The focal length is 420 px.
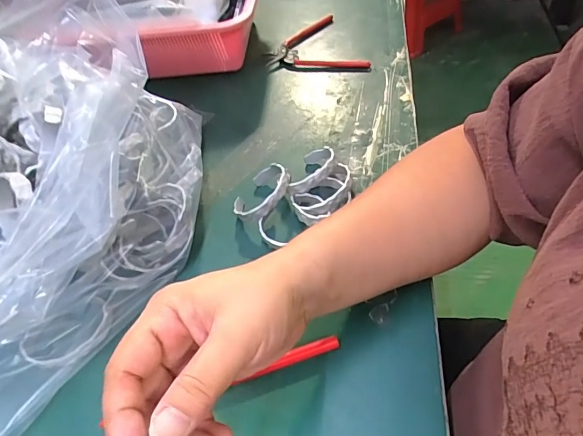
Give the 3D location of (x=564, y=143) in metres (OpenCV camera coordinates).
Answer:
(0.151, -0.041, 0.222)

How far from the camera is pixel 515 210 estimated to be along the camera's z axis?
0.258 m

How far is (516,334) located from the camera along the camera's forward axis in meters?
0.227

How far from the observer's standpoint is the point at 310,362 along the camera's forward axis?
30.2 centimetres

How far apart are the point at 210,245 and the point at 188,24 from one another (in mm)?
268

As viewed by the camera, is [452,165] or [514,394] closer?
[514,394]

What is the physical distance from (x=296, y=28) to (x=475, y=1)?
185.1 cm

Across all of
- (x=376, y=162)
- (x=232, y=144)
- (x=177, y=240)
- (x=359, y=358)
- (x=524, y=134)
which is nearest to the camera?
(x=524, y=134)

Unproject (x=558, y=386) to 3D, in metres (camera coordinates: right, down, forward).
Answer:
(0.120, 0.076, 0.187)

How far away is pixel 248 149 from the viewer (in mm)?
455

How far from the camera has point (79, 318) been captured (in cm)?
34.3

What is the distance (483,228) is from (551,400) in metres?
0.137

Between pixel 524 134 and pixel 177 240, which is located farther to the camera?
pixel 177 240

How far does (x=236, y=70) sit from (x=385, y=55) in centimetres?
19.7

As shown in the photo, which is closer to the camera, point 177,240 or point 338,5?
point 177,240

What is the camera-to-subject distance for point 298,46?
1.869ft

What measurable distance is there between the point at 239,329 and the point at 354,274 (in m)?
0.092

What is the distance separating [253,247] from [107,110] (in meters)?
0.157

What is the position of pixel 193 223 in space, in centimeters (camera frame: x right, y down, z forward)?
(-8.3, 0.4, 37.0)

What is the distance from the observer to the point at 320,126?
18.39 inches

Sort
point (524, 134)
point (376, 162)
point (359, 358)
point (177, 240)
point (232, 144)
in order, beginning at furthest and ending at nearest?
point (232, 144) → point (376, 162) → point (177, 240) → point (359, 358) → point (524, 134)

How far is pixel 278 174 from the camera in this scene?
0.407 meters

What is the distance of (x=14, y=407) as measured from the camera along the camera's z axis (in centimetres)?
30.2
